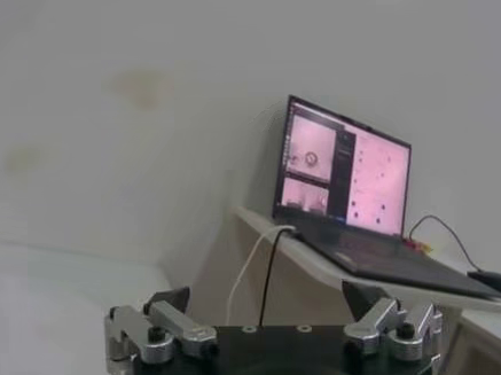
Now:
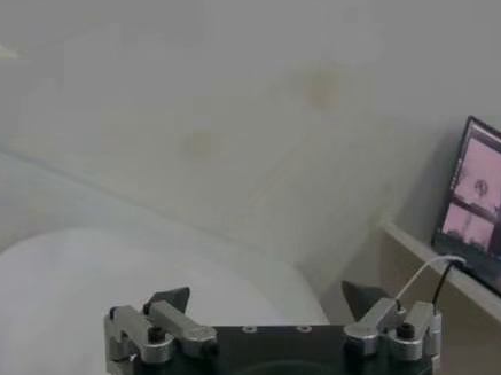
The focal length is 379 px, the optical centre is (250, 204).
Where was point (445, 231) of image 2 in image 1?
[284, 203]
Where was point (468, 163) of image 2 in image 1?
[295, 138]
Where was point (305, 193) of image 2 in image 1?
[149, 192]
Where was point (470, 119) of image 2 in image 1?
[291, 98]
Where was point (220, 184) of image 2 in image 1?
[54, 198]
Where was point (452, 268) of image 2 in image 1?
[282, 237]
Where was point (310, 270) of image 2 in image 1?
[172, 266]
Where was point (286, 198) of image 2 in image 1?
[130, 201]
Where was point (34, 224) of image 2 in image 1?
out of view
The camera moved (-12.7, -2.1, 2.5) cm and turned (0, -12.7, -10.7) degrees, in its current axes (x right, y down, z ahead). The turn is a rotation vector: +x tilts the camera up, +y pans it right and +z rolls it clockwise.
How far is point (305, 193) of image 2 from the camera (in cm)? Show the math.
In image 1: (149, 192)
Lens distortion: small
Without the rotation = (149, 192) rotated by (0, 12.7, 10.7) degrees = (239, 182)
Parallax in x = 239 - 305 = -66 px
Pixels from centre = 239 - 250 = -11 px
Depth = (focal length × move right - pixels from centre × move ahead) / parallax = (379 × (-12.7) - (-11) × 2.5) / (-66) = (-4813.3 - (-27.5)) / (-66) = -4785.8 / (-66) = 72.5 cm
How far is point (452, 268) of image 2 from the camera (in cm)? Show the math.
In image 1: (282, 237)
Lens distortion: small
Without the rotation = (282, 237) rotated by (0, 12.7, 10.7) degrees = (362, 252)
Parallax in x = 362 - 452 = -90 px
Pixels from centre = 362 - 250 = 112 px
Depth = (focal length × move right - pixels from centre × move ahead) / parallax = (379 × (-12.7) - 112 × 2.5) / (-90) = (-4813.3 - 280) / (-90) = -5093.3 / (-90) = 56.6 cm
